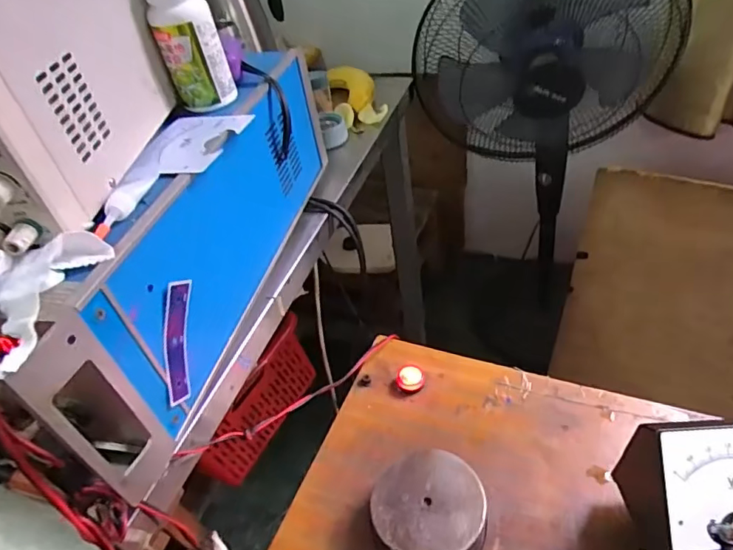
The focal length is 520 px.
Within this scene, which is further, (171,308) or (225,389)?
(225,389)

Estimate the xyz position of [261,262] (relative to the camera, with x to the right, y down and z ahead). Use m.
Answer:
(-0.102, -0.013, 0.513)

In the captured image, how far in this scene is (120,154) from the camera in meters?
0.390

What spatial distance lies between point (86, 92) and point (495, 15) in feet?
2.194

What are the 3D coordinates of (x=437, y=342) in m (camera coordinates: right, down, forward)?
(0.239, 0.227, 1.720)

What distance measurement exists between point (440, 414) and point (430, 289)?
117.0 cm

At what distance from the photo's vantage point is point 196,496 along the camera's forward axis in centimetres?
108.2

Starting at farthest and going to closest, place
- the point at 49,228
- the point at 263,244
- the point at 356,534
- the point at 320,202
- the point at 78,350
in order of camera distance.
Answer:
the point at 320,202
the point at 263,244
the point at 356,534
the point at 49,228
the point at 78,350

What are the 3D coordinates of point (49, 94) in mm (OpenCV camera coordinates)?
(-189, -108, 319)

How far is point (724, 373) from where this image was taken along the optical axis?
3.128 ft

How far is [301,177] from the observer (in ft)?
1.933

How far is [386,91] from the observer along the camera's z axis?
90.3 centimetres

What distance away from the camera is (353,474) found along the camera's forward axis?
478 mm

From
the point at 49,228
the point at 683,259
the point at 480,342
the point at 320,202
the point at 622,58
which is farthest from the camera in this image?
the point at 480,342

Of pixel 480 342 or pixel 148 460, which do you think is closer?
pixel 148 460

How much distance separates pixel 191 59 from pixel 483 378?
0.413 meters

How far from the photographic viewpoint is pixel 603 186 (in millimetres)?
969

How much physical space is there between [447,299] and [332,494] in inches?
49.95

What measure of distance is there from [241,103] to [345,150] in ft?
0.891

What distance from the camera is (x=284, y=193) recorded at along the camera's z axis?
54.9cm

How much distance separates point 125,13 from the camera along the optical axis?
0.410 metres

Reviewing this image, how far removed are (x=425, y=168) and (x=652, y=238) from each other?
26.66 inches

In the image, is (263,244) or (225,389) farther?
(263,244)
